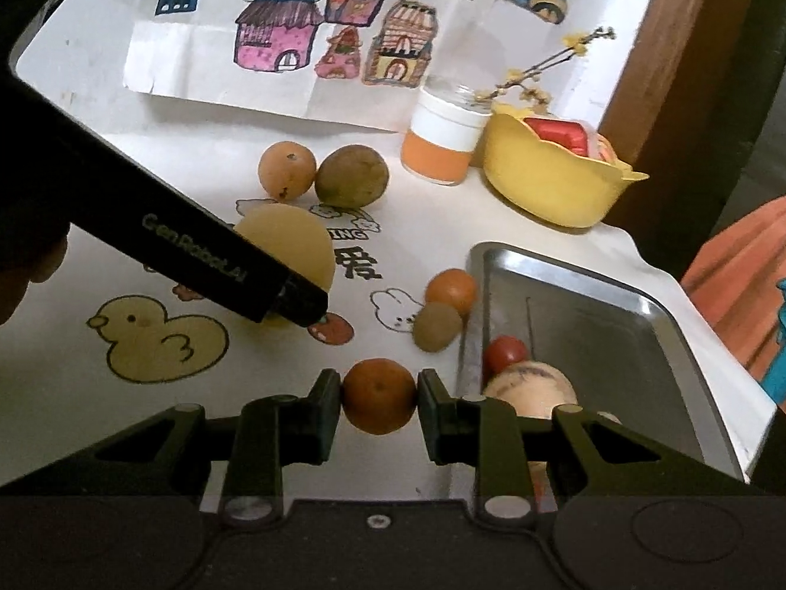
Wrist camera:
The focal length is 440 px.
The width across the orange-and-white jar works out to 3.0 inches.
The direct distance between the metal tray at 625,356 and the yellow bowl at 566,187 works out to 8.2 inches.
The depth of the orange-and-white jar is 17.3 inches.
